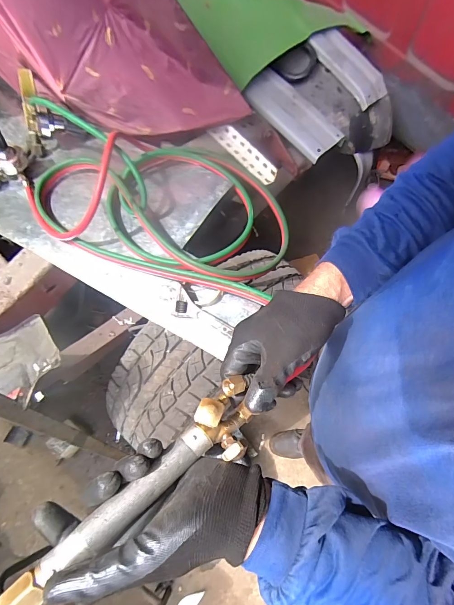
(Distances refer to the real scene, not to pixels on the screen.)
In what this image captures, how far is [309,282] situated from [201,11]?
44.28 inches

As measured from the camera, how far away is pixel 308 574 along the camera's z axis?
0.211 metres

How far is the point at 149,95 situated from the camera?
899 mm

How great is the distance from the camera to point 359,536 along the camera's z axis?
0.233m

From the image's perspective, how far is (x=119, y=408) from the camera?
81.6 cm

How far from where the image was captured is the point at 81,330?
1347 millimetres

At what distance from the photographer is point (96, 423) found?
145.0 centimetres

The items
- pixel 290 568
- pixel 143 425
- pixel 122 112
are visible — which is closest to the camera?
pixel 290 568

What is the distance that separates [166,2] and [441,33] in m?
0.885

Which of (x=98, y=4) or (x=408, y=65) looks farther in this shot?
(x=408, y=65)

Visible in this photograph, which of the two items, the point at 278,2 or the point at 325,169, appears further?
the point at 325,169

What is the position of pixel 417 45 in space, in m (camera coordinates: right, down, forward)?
(0.626, -0.808, 1.102)

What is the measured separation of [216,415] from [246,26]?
1200 mm

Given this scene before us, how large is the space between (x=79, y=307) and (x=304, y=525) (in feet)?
4.110

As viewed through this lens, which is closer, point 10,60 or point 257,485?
point 257,485

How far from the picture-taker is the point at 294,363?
0.967ft

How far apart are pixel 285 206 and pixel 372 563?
60.90 inches

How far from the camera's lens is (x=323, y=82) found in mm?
1099

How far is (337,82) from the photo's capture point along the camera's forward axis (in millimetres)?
1095

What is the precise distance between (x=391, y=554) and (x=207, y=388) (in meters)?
0.514

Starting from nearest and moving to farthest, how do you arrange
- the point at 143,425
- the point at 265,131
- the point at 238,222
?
1. the point at 143,425
2. the point at 265,131
3. the point at 238,222

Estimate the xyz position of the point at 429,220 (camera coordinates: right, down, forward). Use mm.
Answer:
(210, -81, 321)

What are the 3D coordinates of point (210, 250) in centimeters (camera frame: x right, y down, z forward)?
(-4.2, -15.9, 116.2)
